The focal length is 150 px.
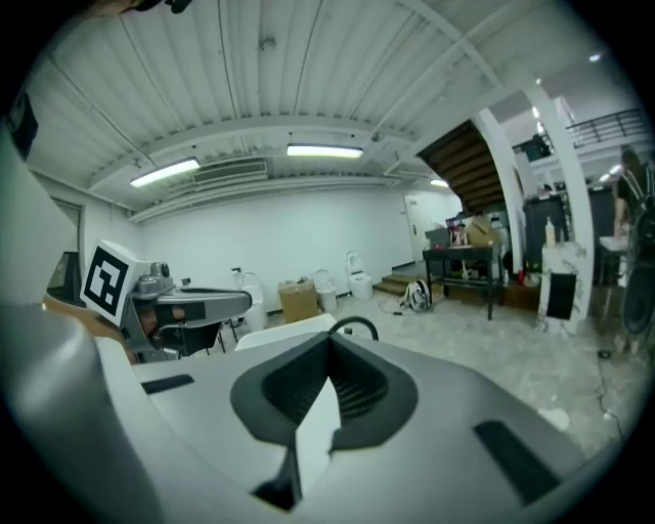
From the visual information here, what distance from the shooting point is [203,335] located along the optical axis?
150 millimetres

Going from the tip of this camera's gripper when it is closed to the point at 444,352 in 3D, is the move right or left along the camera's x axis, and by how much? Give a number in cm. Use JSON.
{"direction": "right", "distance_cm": 104.5}

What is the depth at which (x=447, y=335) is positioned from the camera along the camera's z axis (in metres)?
1.306

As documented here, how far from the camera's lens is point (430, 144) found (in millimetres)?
2106

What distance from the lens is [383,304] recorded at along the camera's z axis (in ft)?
8.349

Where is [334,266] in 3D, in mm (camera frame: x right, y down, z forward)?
(72, 138, 3289)

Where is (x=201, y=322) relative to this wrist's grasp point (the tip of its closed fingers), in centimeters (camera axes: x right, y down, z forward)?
(-12.6, 1.1, 1.8)

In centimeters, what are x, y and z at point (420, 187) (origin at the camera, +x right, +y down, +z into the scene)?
(277.7, -225.4, 417.5)

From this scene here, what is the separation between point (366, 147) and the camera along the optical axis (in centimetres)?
242.8

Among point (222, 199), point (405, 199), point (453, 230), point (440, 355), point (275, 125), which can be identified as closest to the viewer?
point (440, 355)

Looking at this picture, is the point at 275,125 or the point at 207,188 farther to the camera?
the point at 207,188

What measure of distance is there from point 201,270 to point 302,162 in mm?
2876

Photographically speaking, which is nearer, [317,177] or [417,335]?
[417,335]

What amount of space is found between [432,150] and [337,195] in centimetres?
218.5

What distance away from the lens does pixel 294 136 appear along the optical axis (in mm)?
1871

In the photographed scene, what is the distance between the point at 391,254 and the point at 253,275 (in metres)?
3.179

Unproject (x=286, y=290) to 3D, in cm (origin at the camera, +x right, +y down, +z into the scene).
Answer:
(-69.8, 46.9, 233.8)

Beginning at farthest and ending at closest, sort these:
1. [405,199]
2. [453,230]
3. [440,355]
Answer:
[405,199] > [453,230] > [440,355]

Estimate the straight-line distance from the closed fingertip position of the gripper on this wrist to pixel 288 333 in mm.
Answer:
1184

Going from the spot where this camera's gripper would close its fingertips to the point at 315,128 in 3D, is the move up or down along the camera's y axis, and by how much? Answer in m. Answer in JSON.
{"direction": "up", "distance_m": 1.711}

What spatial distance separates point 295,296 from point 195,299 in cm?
226.7

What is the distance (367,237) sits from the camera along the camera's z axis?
11.642 feet

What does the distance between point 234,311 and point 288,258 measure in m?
2.961

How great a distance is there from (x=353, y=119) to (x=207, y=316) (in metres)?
2.585

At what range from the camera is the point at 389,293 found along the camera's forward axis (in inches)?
117.21

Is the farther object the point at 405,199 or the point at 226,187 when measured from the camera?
the point at 405,199

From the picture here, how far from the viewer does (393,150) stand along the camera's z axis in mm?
2567
